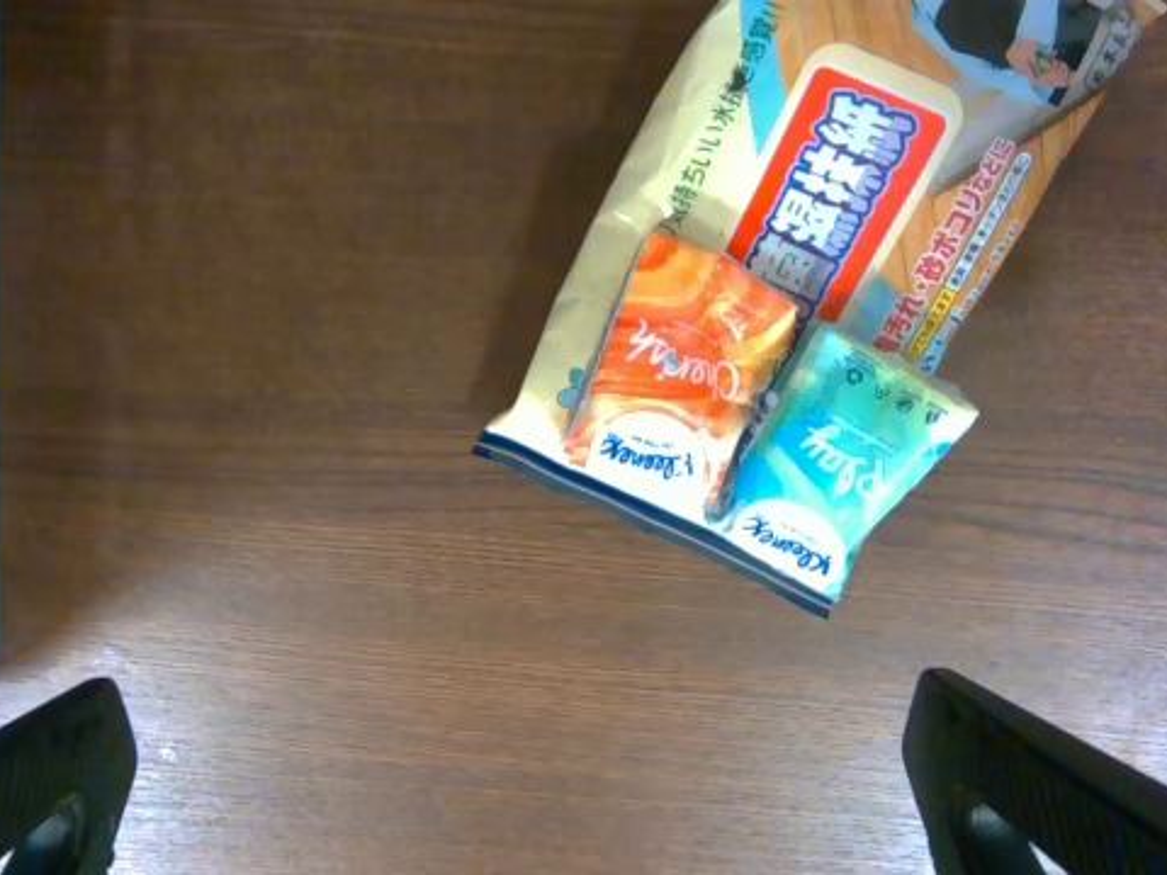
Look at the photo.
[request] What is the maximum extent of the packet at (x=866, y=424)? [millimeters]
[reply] About 71 mm.
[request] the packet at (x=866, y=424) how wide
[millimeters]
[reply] About 45 mm.
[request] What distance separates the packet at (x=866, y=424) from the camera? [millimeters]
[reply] About 229 mm.
